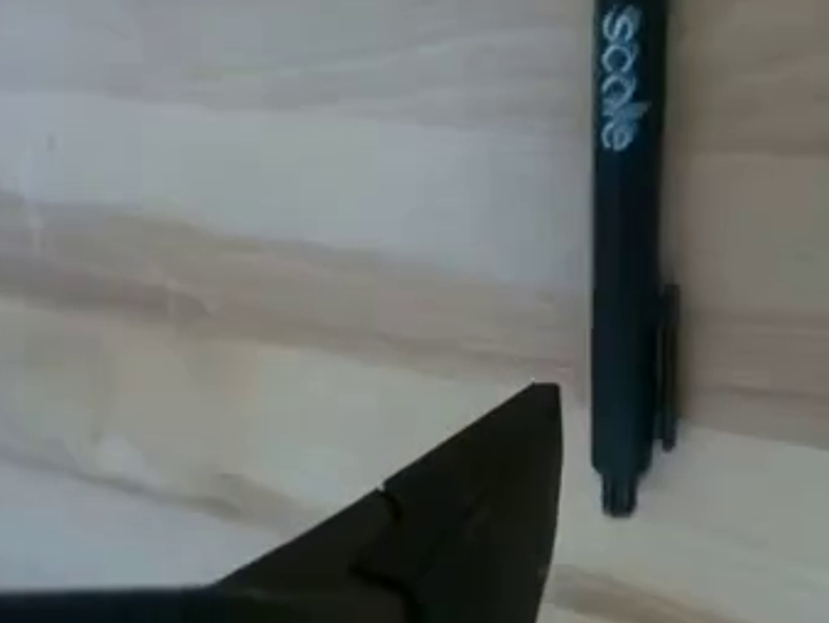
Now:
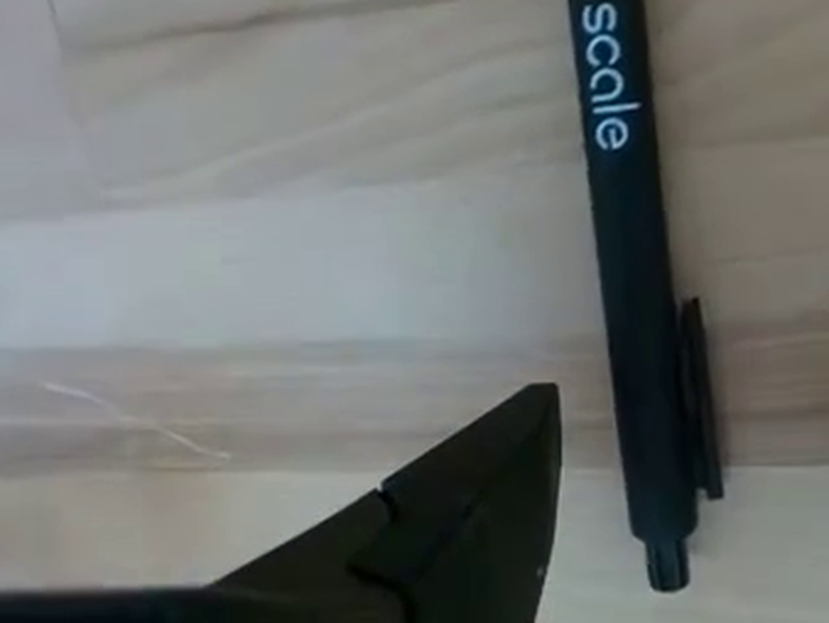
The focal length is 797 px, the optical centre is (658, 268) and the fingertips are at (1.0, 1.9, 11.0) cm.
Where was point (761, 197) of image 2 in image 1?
[749, 204]
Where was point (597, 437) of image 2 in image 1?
[569, 376]
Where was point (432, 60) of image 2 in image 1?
[466, 18]
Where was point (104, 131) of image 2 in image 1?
[156, 26]
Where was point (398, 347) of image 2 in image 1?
[406, 265]
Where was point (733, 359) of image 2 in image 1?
[701, 340]
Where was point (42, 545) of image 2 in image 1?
[95, 380]
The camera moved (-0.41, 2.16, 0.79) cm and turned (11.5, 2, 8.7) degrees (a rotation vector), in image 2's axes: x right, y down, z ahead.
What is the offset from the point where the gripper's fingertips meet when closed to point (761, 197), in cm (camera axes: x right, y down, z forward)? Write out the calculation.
Same point in image 1: (749, 204)
Lens distortion: small
Corrected for the turn = (749, 204) rotated by (-11.5, -2, -8.7) degrees = (723, 353)
Parallax in y = 353 - 197 = 156 px
Pixels from centre = 353 - 268 = 85 px
Depth = (focal length * move down - pixels from centre * move ahead) / parallax = (797 * 2.16 - 85 * 0.79) / 156 = (1721.52 - 67.15) / 156 = 1654.37 / 156 = 10.6 cm
Right of the camera = (x - centre x) * depth / focal length = (761 - 658) * 10.6 / 797 = 1.4 cm
Down from the camera = (y - centre y) * depth / focal length = (197 - 268) * 10.6 / 797 = -0.9 cm
Offset = (right, down, depth) - fingertips = (1.4, -0.9, 10.6) - (1.0, 1.9, 11.0) = (0.4, -2.8, -0.4) cm
Between the fingers? no
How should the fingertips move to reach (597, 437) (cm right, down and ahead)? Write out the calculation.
Same point in image 1: (569, 376)
Lens distortion: small
Corrected for the turn = (569, 376) rotated by (-11.5, -2, -8.7) degrees = (566, 561)
Parallax in y = 561 - 437 = 124 px
Pixels from centre = 561 - 268 = 293 px
Depth = (focal length * move down - pixels from centre * move ahead) / parallax = (797 * 2.16 - 293 * 0.79) / 124 = (1721.52 - 231.47) / 124 = 1490.05 / 124 = 12.0 cm
Right of the camera = (x - centre x) * depth / focal length = (597 - 658) * 12.0 / 797 = -0.9 cm
Down from the camera = (y - centre y) * depth / focal length = (437 - 268) * 12.0 / 797 = 2.5 cm
Offset = (right, down, depth) - fingertips = (-0.9, 2.5, 12.0) - (1.0, 1.9, 11.0) = (-1.9, 0.6, 1.0) cm
Between the fingers? maybe
